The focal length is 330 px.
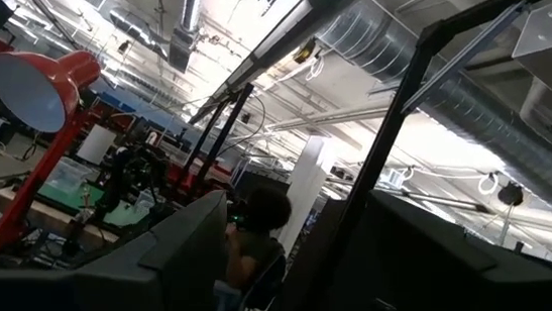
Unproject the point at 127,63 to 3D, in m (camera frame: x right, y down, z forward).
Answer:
(-2.572, -1.599, 5.574)

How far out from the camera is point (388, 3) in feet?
8.399

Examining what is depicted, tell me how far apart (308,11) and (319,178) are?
360.8 cm

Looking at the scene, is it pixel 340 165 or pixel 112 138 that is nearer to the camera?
pixel 112 138

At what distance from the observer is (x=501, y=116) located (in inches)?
111.96

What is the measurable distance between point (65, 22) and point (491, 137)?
6.248m

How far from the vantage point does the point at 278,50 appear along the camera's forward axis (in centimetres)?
241.9

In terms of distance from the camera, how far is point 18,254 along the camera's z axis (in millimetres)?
2329

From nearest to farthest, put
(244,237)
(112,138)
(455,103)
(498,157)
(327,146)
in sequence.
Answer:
(244,237), (112,138), (455,103), (498,157), (327,146)

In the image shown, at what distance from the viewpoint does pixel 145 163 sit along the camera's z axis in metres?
1.742

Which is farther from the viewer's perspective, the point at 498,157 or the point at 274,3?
the point at 498,157

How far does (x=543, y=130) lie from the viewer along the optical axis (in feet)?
7.719

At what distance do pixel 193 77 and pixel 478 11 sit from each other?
18.055 ft

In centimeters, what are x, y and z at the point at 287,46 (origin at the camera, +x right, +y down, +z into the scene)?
(7.7, -76.6, 229.4)

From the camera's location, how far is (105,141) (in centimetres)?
231.9

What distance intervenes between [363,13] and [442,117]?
1.196 m

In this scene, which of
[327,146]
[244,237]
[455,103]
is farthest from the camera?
[327,146]

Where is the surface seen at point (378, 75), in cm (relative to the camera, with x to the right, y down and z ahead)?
(84.8, -66.3, 269.3)

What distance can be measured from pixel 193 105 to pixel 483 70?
172.36 inches

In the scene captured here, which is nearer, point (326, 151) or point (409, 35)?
point (409, 35)

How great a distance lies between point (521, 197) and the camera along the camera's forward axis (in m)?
4.049

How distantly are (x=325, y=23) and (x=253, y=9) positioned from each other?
1.760m

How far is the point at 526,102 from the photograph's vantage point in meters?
2.270
